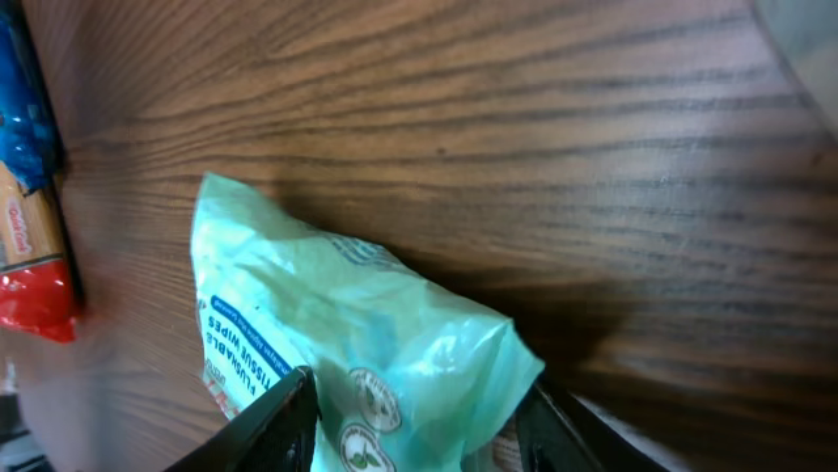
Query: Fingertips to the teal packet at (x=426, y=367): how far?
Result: 1.1 cm
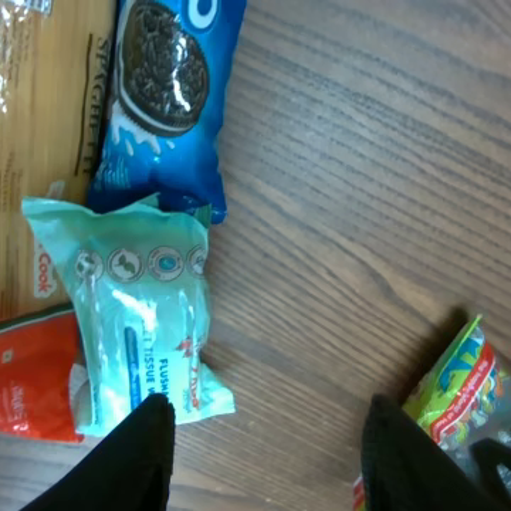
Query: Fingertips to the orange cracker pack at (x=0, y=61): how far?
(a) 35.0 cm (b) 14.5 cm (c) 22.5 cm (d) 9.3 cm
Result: b
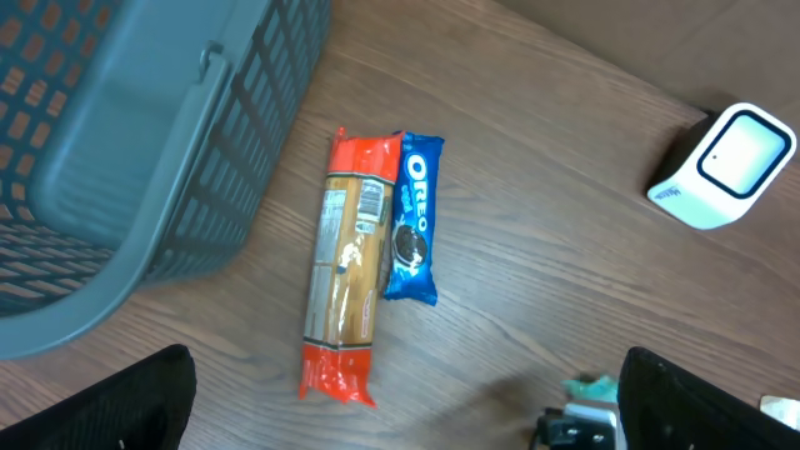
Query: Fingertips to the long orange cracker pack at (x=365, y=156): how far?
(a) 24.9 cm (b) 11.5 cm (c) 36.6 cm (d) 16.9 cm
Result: c
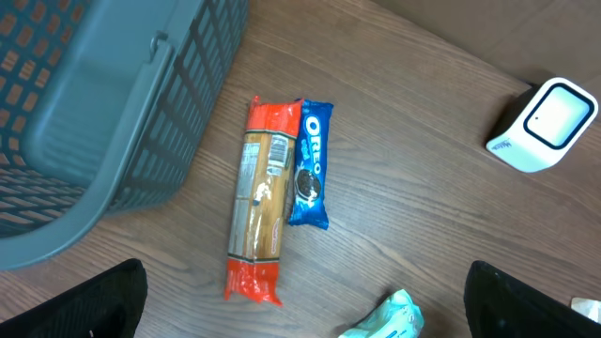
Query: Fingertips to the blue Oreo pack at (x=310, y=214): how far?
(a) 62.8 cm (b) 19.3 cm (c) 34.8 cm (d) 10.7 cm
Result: c
